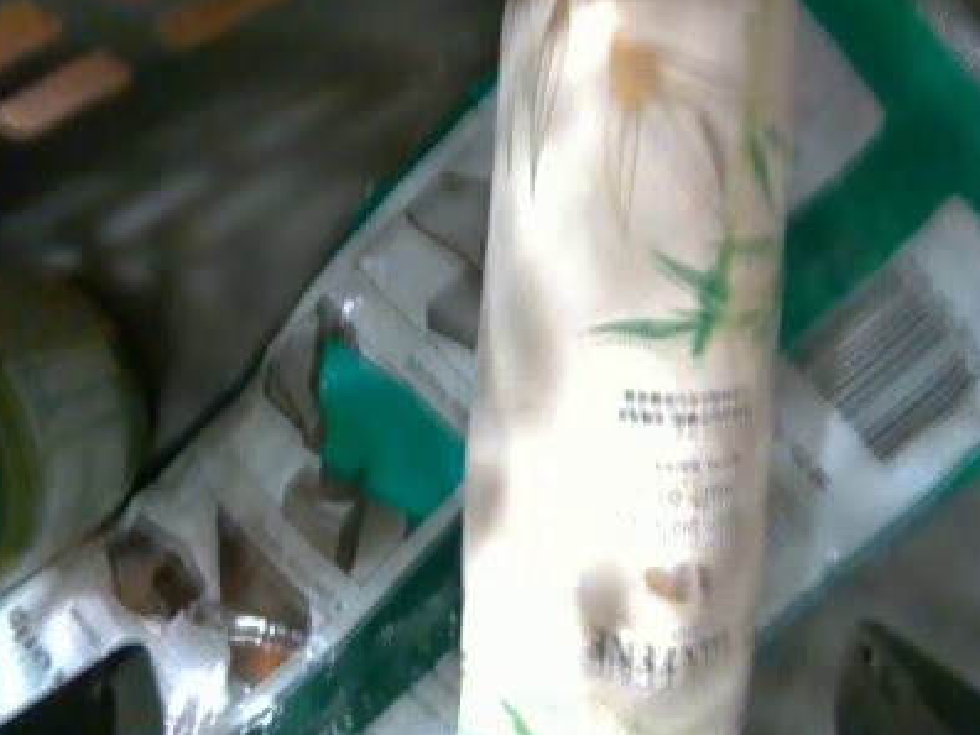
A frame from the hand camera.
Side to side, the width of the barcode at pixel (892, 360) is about 1.2 inches.
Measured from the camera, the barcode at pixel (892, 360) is 6.9 inches away.
